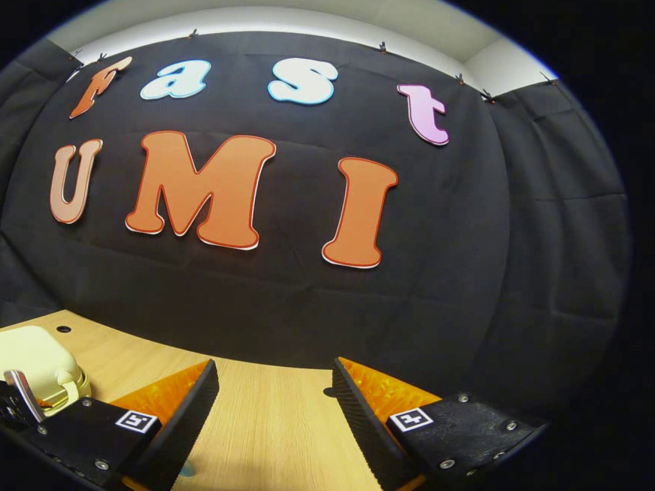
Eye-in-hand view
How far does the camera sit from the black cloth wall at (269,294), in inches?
About 21.8 in from the camera.
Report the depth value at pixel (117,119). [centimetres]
I'd estimate 41.7 cm.
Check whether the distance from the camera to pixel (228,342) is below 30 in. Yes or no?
Yes
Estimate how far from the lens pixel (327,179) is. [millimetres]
Maybe 567 mm.
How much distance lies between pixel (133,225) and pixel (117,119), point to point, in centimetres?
About 40.8 cm, straight-line.
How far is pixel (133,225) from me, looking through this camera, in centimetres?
The depth is 45.4 cm.
